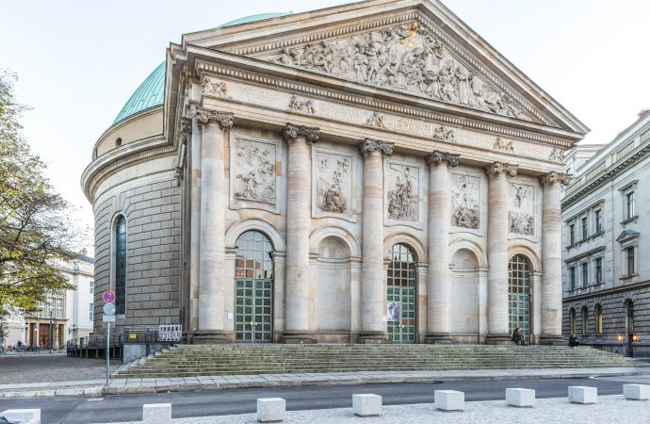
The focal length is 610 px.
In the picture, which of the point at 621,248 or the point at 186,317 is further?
the point at 621,248

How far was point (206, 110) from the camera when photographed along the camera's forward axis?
28.8 meters

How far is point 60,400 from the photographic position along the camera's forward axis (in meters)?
18.0

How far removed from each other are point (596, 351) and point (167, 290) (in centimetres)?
2654

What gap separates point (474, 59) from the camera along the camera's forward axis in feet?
121

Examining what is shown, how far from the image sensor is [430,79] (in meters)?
35.1

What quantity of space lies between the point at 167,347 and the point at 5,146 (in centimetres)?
1240

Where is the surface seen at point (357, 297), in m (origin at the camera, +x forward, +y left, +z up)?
(32.28, -1.71, -4.48)

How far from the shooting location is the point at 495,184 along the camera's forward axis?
36781 millimetres

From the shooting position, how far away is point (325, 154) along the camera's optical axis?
32.7m

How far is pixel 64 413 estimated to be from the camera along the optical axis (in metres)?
15.5

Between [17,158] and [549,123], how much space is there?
3098cm

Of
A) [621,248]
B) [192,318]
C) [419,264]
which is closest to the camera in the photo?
[192,318]

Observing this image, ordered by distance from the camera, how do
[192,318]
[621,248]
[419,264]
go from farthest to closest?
[621,248]
[419,264]
[192,318]

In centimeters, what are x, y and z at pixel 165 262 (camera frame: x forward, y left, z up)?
(4078, 1061, -335)

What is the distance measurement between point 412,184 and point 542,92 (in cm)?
1065

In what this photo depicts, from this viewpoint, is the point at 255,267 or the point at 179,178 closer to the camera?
the point at 255,267

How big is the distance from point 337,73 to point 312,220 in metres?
7.96

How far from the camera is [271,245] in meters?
30.9

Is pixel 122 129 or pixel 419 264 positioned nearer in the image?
pixel 419 264

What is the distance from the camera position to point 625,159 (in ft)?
165

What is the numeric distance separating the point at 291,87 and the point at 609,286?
37.4m

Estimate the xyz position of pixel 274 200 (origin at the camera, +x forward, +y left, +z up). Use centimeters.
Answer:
(3091, 254, 59)
